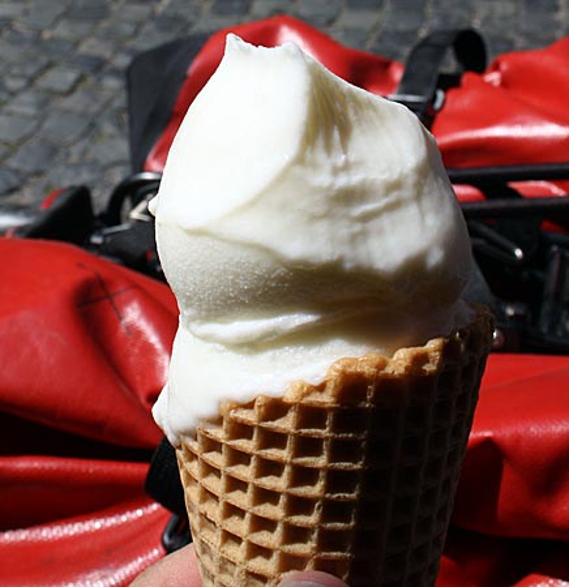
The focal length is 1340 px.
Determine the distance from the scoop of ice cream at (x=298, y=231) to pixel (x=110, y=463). 12.2 centimetres
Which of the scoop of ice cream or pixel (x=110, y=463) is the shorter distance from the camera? the scoop of ice cream
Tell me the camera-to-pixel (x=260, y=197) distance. 28.5 centimetres
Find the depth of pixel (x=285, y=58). 29.0 centimetres
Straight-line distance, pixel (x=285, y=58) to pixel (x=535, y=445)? 12.6 centimetres
